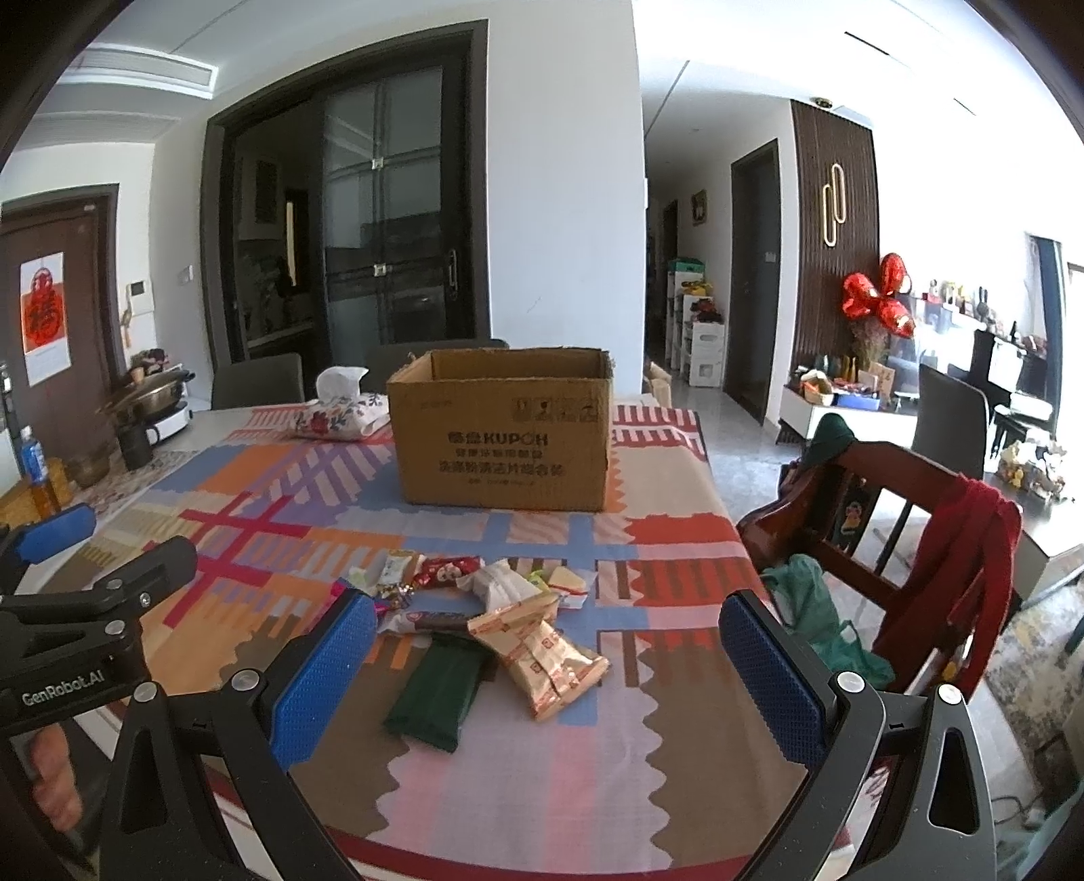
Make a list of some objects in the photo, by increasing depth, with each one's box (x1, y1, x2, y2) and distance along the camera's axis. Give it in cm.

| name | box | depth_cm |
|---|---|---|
| green bag | [383, 633, 494, 753] | 22.8 |
| orange snack packet | [467, 593, 610, 721] | 24.5 |
| red snack packet | [411, 556, 484, 590] | 34.3 |
| cardboard box | [387, 348, 612, 511] | 41.3 |
| green bag | [761, 554, 895, 689] | 45.8 |
| wooden chair | [737, 442, 970, 674] | 56.2 |
| cardboard box | [642, 362, 672, 408] | 165.2 |

